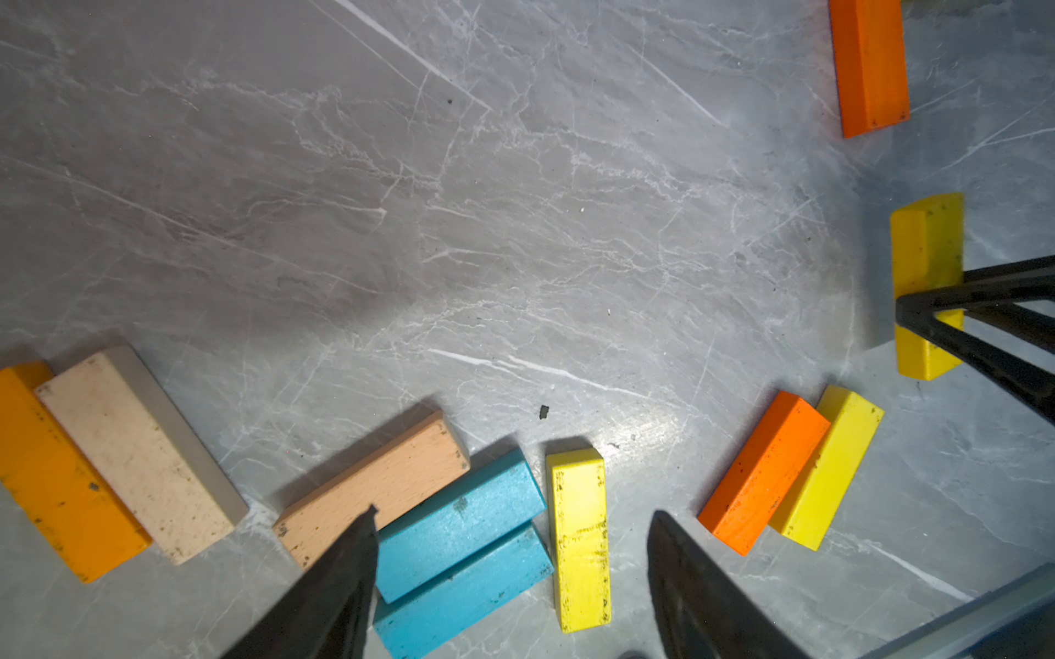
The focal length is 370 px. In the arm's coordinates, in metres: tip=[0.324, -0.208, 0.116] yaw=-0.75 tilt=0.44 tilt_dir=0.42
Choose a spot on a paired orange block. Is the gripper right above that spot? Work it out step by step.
Paired orange block: at (793, 426)
Going straight down, the gripper lands at: (481, 412)
Gap right in the picture ≈ 0.178 m
Gap up in the picture ≈ -0.013 m
Picture right, in the arm's axes = (cos(yaw), sin(yaw)) = (cos(-0.75), sin(-0.75)) = (0.732, -0.682)
Picture up, in the arm's axes = (-sin(yaw), cos(yaw)) = (0.682, 0.732)
Move = gap right · picture right + gap up · picture up = 0.178 · (0.732, -0.682) + (-0.013) · (0.682, 0.732) = (0.121, -0.131) m
Target = tip + move = (0.324, -0.208) + (0.121, -0.131) = (0.445, -0.339) m
Length of the move = √(0.121² + (-0.131)²) = 0.178 m
Lined up (within 0.02 m)? 0.178 ≥ 0.02, so no
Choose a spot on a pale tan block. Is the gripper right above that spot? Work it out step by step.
Pale tan block: at (118, 417)
Going straight down, the gripper lands at: (481, 412)
Gap right in the picture ≈ -0.152 m
Gap up in the picture ≈ 0.010 m
Picture right, in the arm's axes = (cos(yaw), sin(yaw)) = (cos(-0.75), sin(-0.75)) = (0.732, -0.682)
Picture up, in the arm's axes = (-sin(yaw), cos(yaw)) = (0.682, 0.732)
Move = gap right · picture right + gap up · picture up = -0.152 · (0.732, -0.682) + 0.010 · (0.682, 0.732) = (-0.104, 0.111) m
Target = tip + move = (0.324, -0.208) + (-0.104, 0.111) = (0.220, -0.097) m
Length of the move = √((-0.104)² + 0.111²) = 0.152 m
Lined up (within 0.02 m)? 0.152 ≥ 0.02, so no
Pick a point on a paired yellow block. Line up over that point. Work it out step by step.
Paired yellow block: at (928, 223)
Going straight down, the gripper lands at: (481, 412)
Gap right in the picture ≈ 0.220 m
Gap up in the picture ≈ 0.091 m
Picture right, in the arm's axes = (cos(yaw), sin(yaw)) = (cos(-0.75), sin(-0.75)) = (0.732, -0.682)
Picture up, in the arm's axes = (-sin(yaw), cos(yaw)) = (0.682, 0.732)
Move = gap right · picture right + gap up · picture up = 0.220 · (0.732, -0.682) + 0.091 · (0.682, 0.732) = (0.223, -0.083) m
Target = tip + move = (0.324, -0.208) + (0.223, -0.083) = (0.547, -0.291) m
Length of the move = √(0.223² + (-0.083)²) = 0.238 m
Lined up before the move (within 0.02 m)? 0.238 ≥ 0.02, so no
